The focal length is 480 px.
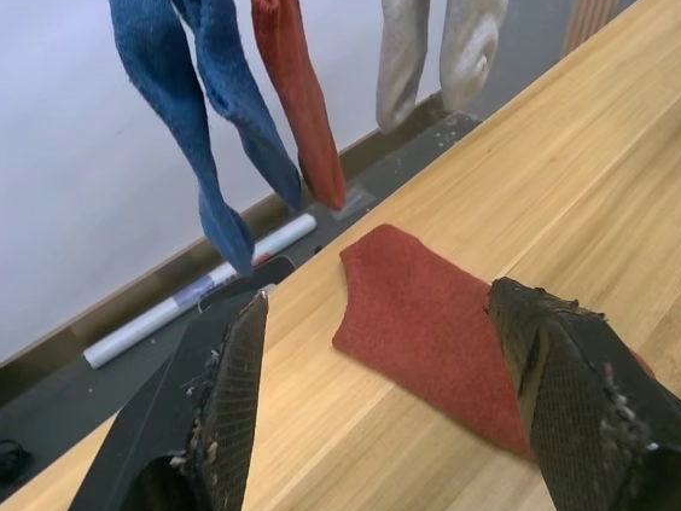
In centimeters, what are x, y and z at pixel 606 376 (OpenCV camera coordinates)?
(3.6, 1.6, 6.3)

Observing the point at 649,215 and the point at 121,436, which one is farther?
the point at 649,215

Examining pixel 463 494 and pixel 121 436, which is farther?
pixel 463 494

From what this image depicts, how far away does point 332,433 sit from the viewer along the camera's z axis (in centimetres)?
25.3

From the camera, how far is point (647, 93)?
0.390 metres

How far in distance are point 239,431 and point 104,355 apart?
41.08 inches

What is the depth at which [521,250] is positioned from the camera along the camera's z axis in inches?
12.03

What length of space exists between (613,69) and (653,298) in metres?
0.246

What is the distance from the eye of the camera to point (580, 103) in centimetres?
39.1

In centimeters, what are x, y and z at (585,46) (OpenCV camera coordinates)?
(23.1, -19.8, 44.4)

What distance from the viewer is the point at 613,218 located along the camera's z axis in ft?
1.028

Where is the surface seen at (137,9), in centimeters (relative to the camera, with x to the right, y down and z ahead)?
(-8.3, -10.0, 19.3)

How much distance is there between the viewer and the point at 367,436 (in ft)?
0.821

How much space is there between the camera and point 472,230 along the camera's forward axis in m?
0.321

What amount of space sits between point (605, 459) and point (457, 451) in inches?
7.56

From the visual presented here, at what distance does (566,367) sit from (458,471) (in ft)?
0.617

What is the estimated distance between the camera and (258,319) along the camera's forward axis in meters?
0.092

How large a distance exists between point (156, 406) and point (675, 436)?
0.214 ft

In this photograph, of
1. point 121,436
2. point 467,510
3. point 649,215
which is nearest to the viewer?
point 121,436

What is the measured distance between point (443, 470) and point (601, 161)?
253mm

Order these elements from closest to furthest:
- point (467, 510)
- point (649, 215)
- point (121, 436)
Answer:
point (121, 436), point (467, 510), point (649, 215)

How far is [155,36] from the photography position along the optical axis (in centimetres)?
19.9

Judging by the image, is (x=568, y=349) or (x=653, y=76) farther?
(x=653, y=76)
